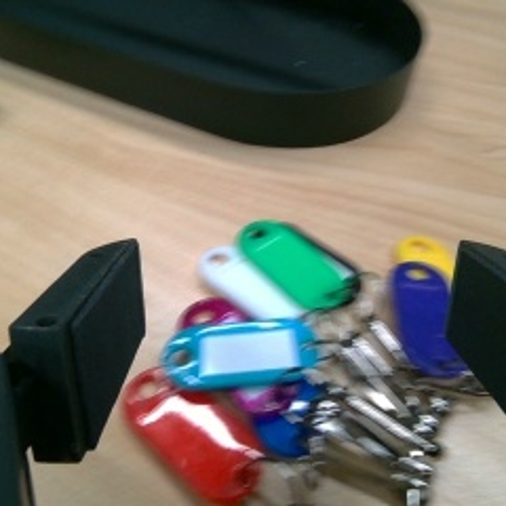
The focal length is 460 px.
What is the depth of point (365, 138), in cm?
22.7
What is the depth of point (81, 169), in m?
0.203
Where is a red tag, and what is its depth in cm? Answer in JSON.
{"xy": [205, 443], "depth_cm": 12.6}
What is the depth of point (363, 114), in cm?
21.6
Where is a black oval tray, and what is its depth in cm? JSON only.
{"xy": [279, 72], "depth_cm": 26.0}
